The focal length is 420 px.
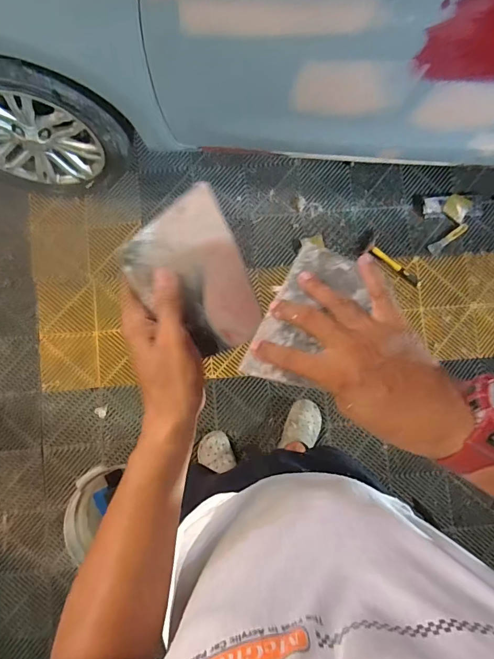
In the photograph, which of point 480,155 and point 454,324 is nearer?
point 480,155

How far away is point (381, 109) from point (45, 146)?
3.174ft

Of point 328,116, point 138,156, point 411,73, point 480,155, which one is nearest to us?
point 411,73

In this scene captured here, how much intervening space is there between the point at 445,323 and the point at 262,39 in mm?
1156

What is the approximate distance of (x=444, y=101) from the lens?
3.664ft

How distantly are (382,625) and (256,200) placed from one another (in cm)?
153.7

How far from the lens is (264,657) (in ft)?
0.743

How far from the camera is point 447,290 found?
1675 millimetres

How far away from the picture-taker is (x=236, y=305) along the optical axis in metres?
0.395

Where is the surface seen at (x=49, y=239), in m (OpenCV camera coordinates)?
(-0.739, -0.326, 1.535)

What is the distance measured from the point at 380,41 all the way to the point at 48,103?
81.2 centimetres

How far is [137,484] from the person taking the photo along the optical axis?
1.127ft

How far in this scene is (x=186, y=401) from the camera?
1.113ft

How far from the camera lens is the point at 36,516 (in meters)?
1.303

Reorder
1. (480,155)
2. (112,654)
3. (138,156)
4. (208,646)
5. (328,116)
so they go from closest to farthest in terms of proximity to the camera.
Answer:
(208,646), (112,654), (328,116), (480,155), (138,156)

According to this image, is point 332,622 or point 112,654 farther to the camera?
point 112,654

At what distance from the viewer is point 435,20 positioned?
899mm

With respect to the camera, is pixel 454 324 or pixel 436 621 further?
pixel 454 324

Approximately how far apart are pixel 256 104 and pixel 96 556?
1.158m

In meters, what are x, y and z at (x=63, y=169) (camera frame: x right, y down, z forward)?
(-0.615, -0.524, 1.395)

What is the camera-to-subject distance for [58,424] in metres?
1.376

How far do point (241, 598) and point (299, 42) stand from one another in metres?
1.082

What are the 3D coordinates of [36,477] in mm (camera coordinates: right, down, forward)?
(-717, 505, 1321)
